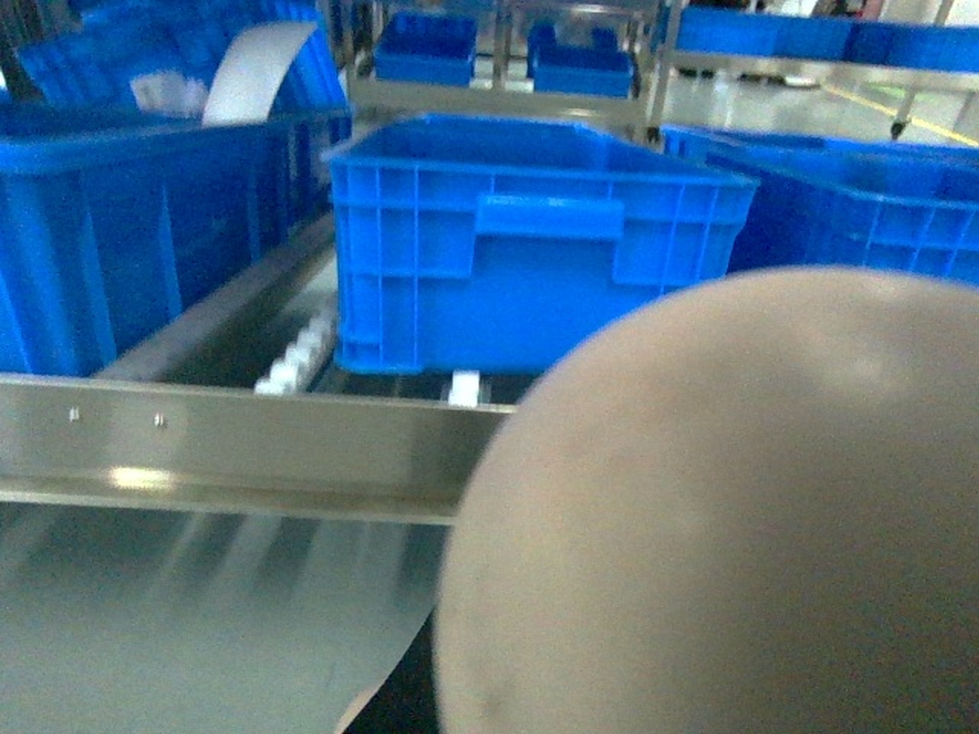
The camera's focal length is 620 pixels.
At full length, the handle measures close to 11 cm.
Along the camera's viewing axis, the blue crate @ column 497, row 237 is 45 cm out.
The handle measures 3 cm across.
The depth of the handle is 44 cm.
